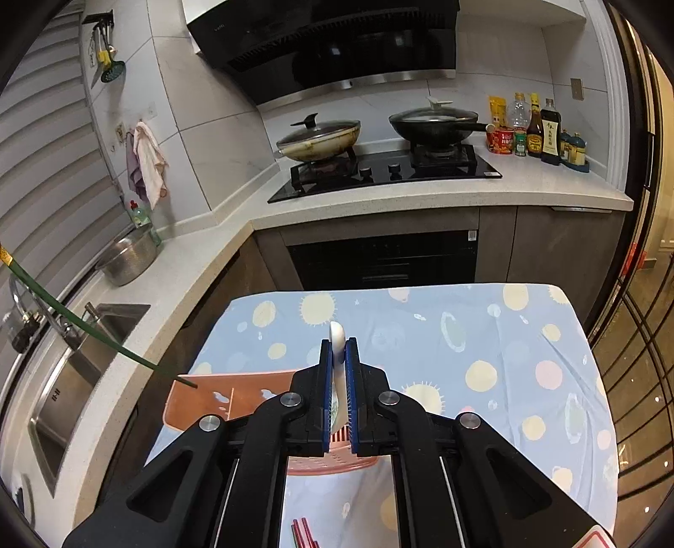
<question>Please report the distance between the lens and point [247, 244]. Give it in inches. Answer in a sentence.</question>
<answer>Relative to the camera, point [247, 244] sits at a depth of 30.0 inches.</answer>
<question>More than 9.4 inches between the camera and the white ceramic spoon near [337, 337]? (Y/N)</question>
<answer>N</answer>
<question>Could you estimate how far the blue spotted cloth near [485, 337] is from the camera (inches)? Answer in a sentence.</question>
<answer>The range from the camera to the blue spotted cloth near [485, 337] is 13.2 inches.</answer>
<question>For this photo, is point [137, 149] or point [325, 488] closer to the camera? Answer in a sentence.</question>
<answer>Measured from the camera, the closer of point [137, 149] and point [325, 488] is point [325, 488].</answer>
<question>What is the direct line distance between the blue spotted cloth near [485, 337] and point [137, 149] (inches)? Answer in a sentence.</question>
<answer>The distance of the blue spotted cloth near [485, 337] from point [137, 149] is about 41.5 inches.</answer>
